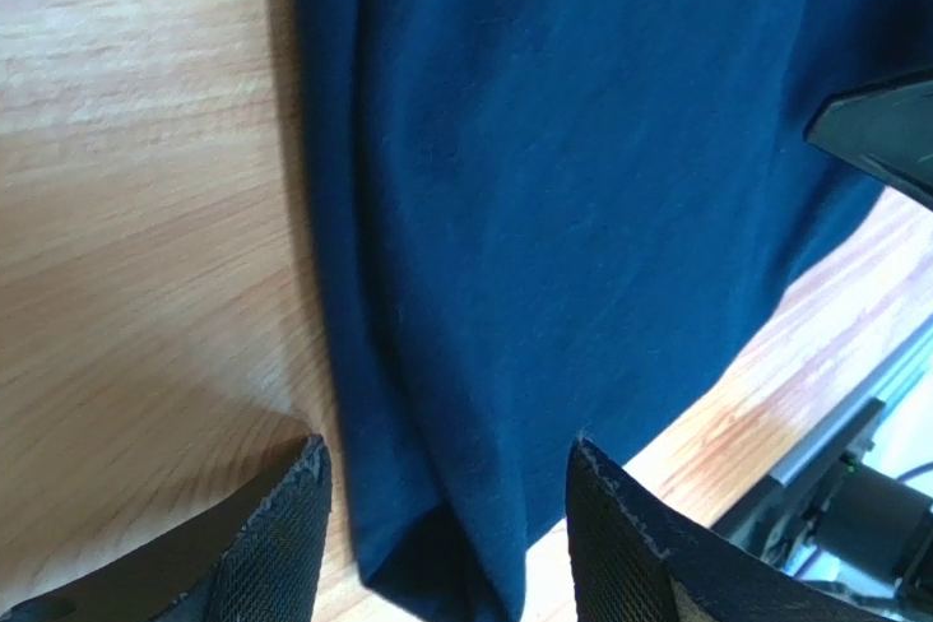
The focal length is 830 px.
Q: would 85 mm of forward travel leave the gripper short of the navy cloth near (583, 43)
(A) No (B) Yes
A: A
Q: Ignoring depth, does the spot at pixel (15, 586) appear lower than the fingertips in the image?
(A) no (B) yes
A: B
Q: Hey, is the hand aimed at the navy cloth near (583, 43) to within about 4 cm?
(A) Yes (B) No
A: B
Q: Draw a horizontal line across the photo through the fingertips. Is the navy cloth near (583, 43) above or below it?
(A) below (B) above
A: B
